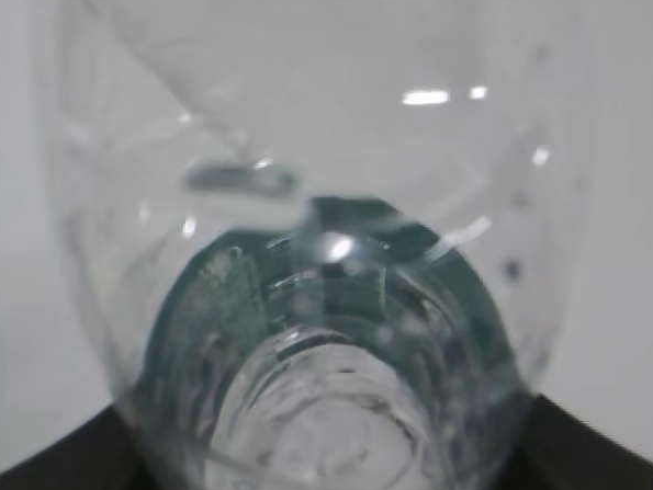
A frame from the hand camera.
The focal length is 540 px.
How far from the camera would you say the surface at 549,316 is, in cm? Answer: 42.1
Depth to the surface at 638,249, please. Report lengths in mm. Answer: 379
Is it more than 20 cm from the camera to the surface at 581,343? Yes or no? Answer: Yes
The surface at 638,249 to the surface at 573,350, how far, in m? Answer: 0.101
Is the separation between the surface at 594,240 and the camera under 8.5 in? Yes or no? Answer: No
